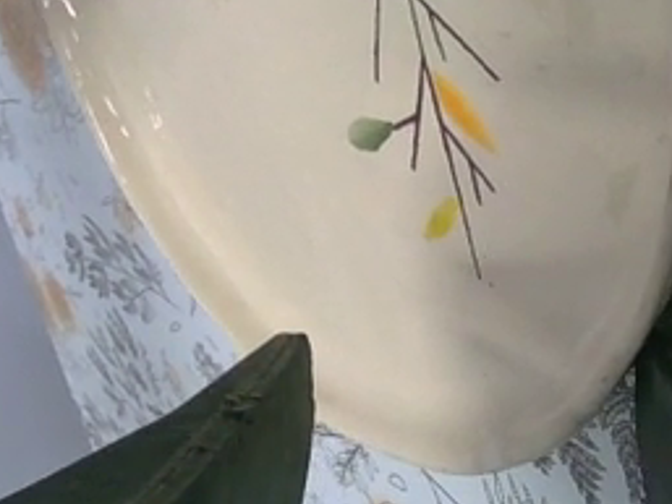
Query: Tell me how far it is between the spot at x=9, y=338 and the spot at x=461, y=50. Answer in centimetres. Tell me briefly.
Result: The spot at x=461, y=50 lies at a distance from the spot at x=9, y=338 of about 42.4 cm.
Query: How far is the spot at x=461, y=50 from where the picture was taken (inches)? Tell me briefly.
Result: Seen from the camera, the spot at x=461, y=50 lies at a depth of 6.0 in.
